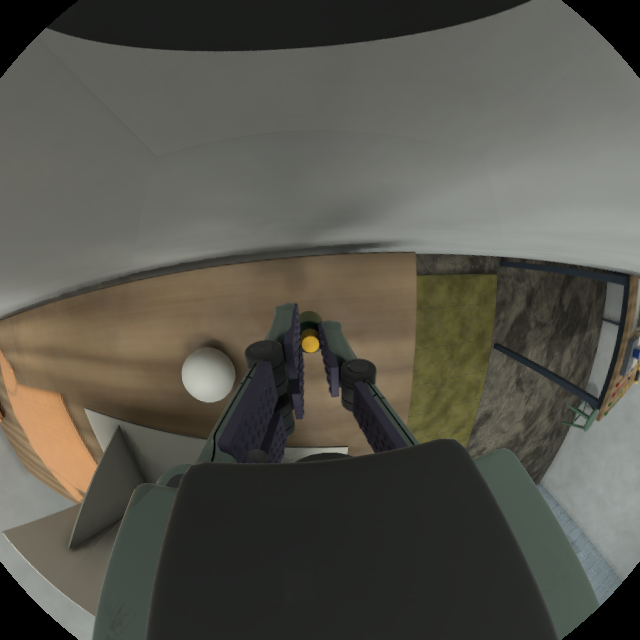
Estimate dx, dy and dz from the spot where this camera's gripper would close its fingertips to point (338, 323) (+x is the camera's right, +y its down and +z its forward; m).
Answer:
(0.015, -0.014, 0.006)

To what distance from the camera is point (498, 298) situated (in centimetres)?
110.0

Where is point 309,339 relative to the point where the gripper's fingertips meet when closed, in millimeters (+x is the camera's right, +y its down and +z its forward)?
(-1, -5, 8)

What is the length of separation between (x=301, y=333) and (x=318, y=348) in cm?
1.7

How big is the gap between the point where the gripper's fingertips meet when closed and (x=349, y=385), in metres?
0.043

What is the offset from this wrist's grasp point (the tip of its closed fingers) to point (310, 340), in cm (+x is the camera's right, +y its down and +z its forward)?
(-0.1, -0.4, 0.9)

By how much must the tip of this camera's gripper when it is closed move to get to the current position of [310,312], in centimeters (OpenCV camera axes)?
(-0.2, -2.2, 4.4)

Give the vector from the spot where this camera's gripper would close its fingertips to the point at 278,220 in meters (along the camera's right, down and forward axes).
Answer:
(-0.010, -0.051, -0.053)

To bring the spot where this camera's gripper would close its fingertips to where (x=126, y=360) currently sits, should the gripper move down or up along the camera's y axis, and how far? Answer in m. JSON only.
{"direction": "down", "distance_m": 0.034}

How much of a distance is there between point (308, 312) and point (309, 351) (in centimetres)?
4.1

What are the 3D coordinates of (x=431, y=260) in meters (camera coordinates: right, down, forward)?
(0.523, -0.279, 1.027)

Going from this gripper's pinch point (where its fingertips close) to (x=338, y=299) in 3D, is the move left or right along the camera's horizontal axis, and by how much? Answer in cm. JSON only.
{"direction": "right", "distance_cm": 2.2}

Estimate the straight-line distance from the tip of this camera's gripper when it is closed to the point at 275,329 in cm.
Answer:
3.2

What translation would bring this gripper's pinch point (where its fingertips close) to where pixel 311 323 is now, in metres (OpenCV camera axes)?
(-0.001, -0.014, 0.020)

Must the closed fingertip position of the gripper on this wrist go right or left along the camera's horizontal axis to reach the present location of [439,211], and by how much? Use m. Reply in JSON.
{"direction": "right", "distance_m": 0.044}

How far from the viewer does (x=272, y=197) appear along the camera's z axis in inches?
1.92

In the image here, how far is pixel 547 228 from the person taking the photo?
0.217 ft

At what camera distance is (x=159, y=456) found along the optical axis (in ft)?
0.865

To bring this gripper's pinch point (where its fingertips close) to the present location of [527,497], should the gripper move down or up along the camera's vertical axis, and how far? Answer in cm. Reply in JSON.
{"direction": "down", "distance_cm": 1.6}
